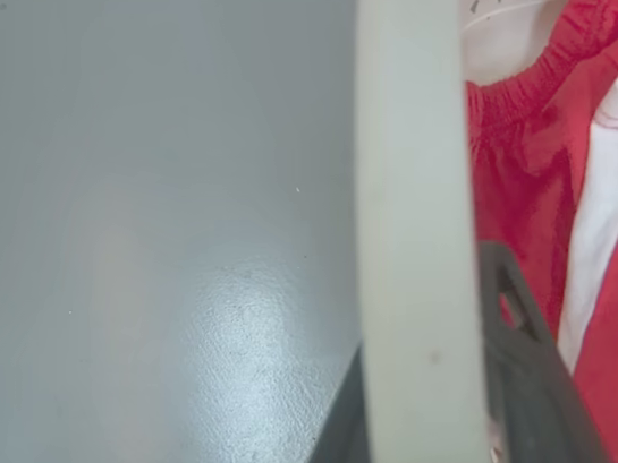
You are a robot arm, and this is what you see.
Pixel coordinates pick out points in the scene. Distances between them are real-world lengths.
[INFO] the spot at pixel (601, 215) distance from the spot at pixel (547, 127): 31 mm
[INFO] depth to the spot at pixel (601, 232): 133 mm
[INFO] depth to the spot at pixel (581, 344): 140 mm
